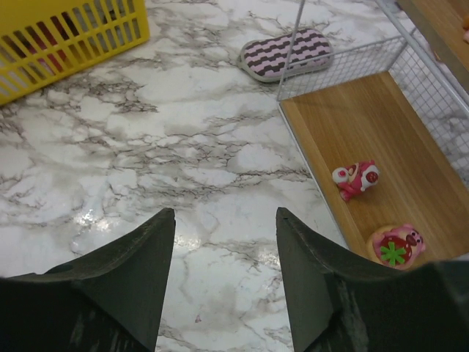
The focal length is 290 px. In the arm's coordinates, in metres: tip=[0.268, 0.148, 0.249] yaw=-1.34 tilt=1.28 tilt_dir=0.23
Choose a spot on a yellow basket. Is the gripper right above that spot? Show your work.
Yellow basket: at (53, 39)
Spot straight below the gripper: (232, 267)
Error right in the picture: about -0.250 m
Error up in the picture: about 0.297 m
Picture right, in the arm's axes = (cos(yaw), sin(yaw)) = (cos(-1.34), sin(-1.34)) = (0.229, -0.973)
Picture up, in the arm's axes = (-sin(yaw), cos(yaw)) = (0.973, 0.229)
Move = error right * picture right + error up * picture up = -0.250 * (0.229, -0.973) + 0.297 * (0.973, 0.229) = (0.232, 0.311) m
New position = tip + move = (0.268, 0.148) + (0.232, 0.311) = (0.500, 0.459) m
Length of the move = sqrt(0.232^2 + 0.311^2) = 0.388 m
Lined up (within 0.02 m)? 0.388 >= 0.02, so no
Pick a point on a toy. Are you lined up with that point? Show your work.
Toy: at (359, 176)
Spot straight below the gripper: (232, 267)
Error right in the picture: about 0.153 m
Error up in the picture: about 0.097 m
Picture right, in the arm's axes = (cos(yaw), sin(yaw)) = (cos(-1.34), sin(-1.34)) = (0.229, -0.973)
Picture up, in the arm's axes = (-sin(yaw), cos(yaw)) = (0.973, 0.229)
Move = error right * picture right + error up * picture up = 0.153 * (0.229, -0.973) + 0.097 * (0.973, 0.229) = (0.129, -0.127) m
New position = tip + move = (0.268, 0.148) + (0.129, -0.127) = (0.397, 0.021) m
Length of the move = sqrt(0.129^2 + (-0.127)^2) = 0.181 m
Lined up (within 0.02 m)? 0.181 >= 0.02, so no
